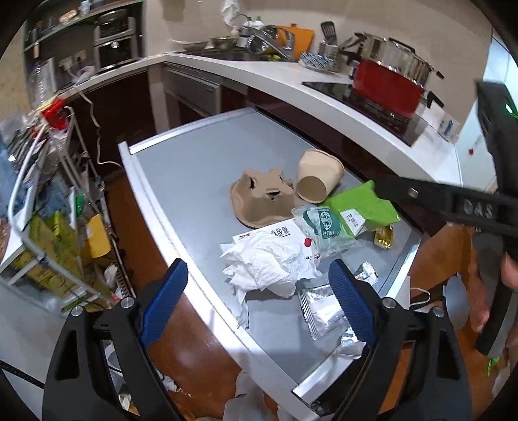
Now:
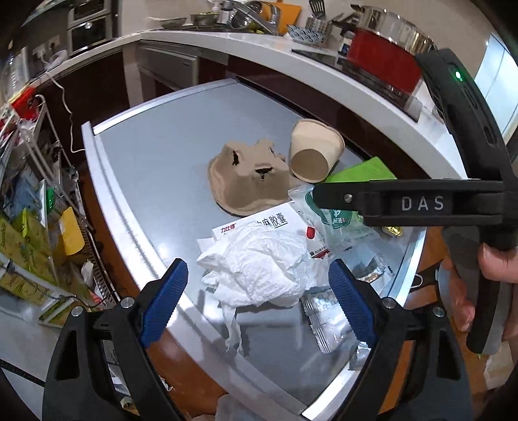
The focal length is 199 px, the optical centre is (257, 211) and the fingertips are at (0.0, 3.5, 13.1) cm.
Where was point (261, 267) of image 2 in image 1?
[264, 261]
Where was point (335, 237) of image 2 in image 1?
[324, 245]
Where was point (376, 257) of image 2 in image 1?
[363, 264]
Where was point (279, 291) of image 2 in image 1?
[276, 278]
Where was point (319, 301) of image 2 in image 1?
[311, 294]
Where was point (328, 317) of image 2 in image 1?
[318, 308]
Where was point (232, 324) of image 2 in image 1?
[242, 304]
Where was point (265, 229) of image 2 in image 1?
[270, 236]
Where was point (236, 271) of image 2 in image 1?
[247, 263]
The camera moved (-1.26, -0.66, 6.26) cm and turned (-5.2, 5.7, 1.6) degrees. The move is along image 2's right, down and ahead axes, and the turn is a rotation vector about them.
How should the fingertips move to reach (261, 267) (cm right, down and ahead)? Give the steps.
Match in image 1: (264, 261)
Lens distortion: small
Corrected for the turn = (264, 261) rotated by (5.2, -5.7, -1.6) degrees = (245, 242)
Disparity in y = 242 − 267 = -25 px
Pixels from centre = 242 − 211 = 31 px
Depth = (focal length × move down − pixels from centre × move ahead) ÷ disparity = (199 × (-0.66) − 31 × 6.26) ÷ (-25) = (-131.34 − 194.06) ÷ (-25) = -325.4 ÷ (-25) = 13.0 cm
Right of the camera = (x − centre x) × depth ÷ focal length = (261 − 257) × 13.0 ÷ 199 = 0.3 cm
Down from the camera = (y − centre y) × depth ÷ focal length = (267 − 211) × 13.0 ÷ 199 = 3.7 cm
From the fingertips = (right, down, depth) − fingertips = (0.3, 3.7, 13.0) − (0.0, 3.5, 13.1) = (0.3, 0.2, -0.1) cm
Would the fingertips close on that exact spot? yes
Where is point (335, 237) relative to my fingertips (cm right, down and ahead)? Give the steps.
Match in image 1: (324, 245)
Lens distortion: small
Corrected for the turn = (324, 245) rotated by (5.2, -5.7, -1.6) degrees = (303, 224)
Disparity in x = 303 − 335 = -32 px
Pixels from centre = 303 − 257 = 46 px
Depth = (focal length × move right − pixels from centre × move ahead) ÷ disparity = (199 × (-1.26) − 46 × 6.26) ÷ (-32) = (-250.74 − 287.96) ÷ (-32) = -538.7 ÷ (-32) = 16.8 cm
Right of the camera ≈ 7.1 cm
Down from the camera ≈ 2.3 cm
From the fingertips = (right, down, depth) − fingertips = (7.1, 2.3, 16.8) − (0.0, 3.5, 13.1) = (7.1, -1.2, 3.7) cm
Would the fingertips close on that exact spot? no
